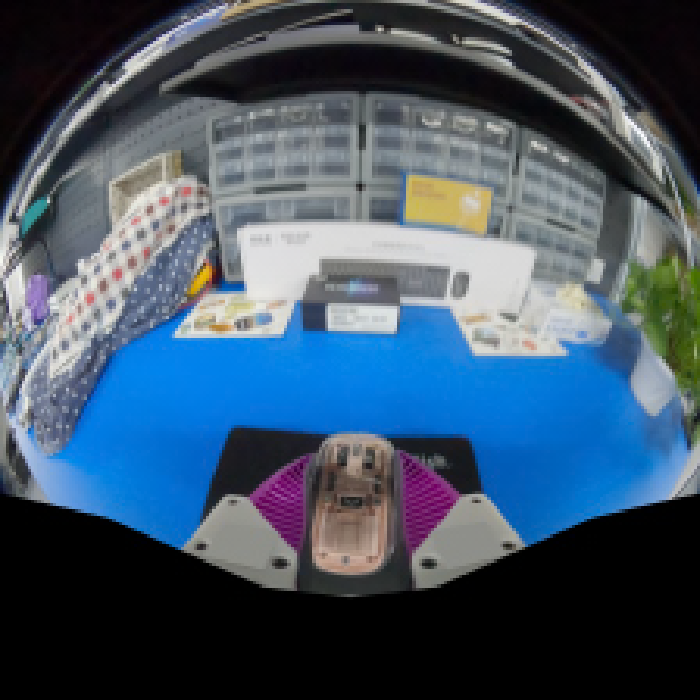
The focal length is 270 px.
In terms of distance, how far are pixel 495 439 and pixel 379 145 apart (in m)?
0.47

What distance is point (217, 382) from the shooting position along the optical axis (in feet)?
1.09

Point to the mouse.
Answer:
(354, 501)

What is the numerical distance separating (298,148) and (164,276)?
13.30 inches

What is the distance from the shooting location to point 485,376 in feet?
1.14

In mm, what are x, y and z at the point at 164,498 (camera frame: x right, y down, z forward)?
(-191, 153, 196)

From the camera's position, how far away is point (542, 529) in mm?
169

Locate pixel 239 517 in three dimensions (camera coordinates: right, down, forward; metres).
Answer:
(-0.042, 0.063, 0.082)

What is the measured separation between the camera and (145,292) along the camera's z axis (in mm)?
391

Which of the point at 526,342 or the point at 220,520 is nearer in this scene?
the point at 220,520

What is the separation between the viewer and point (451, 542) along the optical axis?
0.07 meters

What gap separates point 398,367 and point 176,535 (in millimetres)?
337

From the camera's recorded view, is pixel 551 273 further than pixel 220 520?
Yes

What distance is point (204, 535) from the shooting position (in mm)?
66

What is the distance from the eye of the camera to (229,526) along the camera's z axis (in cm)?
7.5

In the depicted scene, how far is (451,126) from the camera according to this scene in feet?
1.07

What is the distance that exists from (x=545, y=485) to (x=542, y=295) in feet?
1.17

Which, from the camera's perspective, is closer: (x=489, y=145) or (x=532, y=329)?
(x=489, y=145)

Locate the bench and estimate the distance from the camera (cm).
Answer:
(189, 423), 27.7 cm
